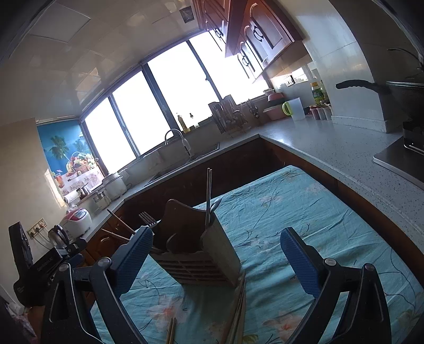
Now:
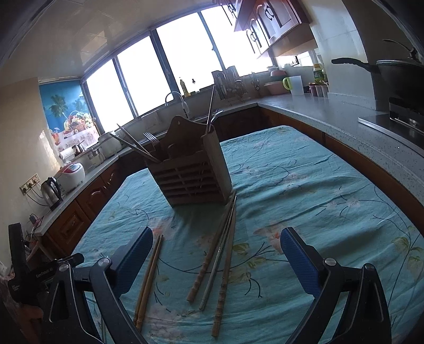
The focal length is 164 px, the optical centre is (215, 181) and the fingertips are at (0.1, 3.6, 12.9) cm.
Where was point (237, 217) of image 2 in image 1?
[247, 306]
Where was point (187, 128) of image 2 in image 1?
[185, 215]
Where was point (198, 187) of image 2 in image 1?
[204, 276]
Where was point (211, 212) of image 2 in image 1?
[221, 297]
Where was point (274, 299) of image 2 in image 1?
out of view
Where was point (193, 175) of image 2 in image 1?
[197, 268]
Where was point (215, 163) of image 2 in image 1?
[219, 257]
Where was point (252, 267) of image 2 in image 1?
out of view
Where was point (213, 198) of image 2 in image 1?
[222, 284]
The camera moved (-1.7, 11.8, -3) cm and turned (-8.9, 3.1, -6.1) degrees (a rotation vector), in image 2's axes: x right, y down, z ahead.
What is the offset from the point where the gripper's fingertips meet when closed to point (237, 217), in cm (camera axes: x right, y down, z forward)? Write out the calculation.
Match in image 1: (247, 306)
Lens distortion: too large to triangulate
Depth by eye ~ 27.7 cm
Right of the camera ~ 3.8 cm
Down from the camera ~ 6.3 cm
Offset = (right, down, depth) - fingertips = (3.8, 6.3, 27.7) - (0.1, 3.6, 12.9) = (3.7, 2.7, 14.8) cm
Between the fingers? no
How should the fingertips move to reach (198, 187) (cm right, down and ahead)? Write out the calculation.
Match in image 1: (204, 276)
Lens distortion: too large to triangulate
Depth by eye ~ 32.1 cm
Right of the camera = (x - centre x) * depth / focal length = (198 - 215) * 32.1 / 164 = -3.3 cm
Down from the camera = (y - centre y) * depth / focal length = (187 - 181) * 32.1 / 164 = 1.2 cm
Offset = (right, down, depth) - fingertips = (-3.3, 1.2, 32.1) - (0.1, 3.6, 12.9) = (-3.4, -2.4, 19.2) cm
Between the fingers? no
